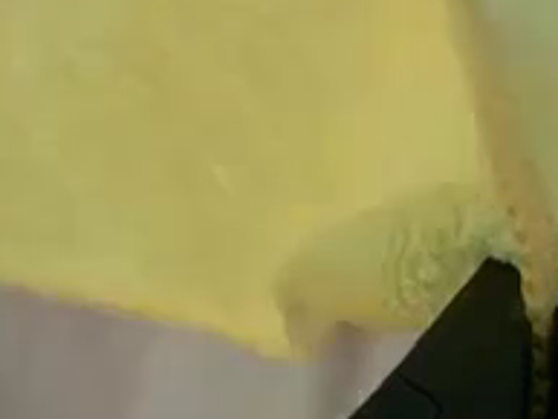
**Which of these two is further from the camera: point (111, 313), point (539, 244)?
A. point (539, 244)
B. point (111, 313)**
B

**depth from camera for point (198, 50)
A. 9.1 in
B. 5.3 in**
A

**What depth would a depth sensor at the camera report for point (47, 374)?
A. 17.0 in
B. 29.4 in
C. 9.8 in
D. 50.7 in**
C

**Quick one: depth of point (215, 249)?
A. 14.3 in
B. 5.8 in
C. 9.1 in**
C

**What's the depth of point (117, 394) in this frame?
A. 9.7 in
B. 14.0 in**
A

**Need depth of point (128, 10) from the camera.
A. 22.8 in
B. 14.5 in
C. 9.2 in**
C

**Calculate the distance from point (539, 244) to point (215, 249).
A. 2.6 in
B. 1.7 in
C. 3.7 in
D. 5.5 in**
D

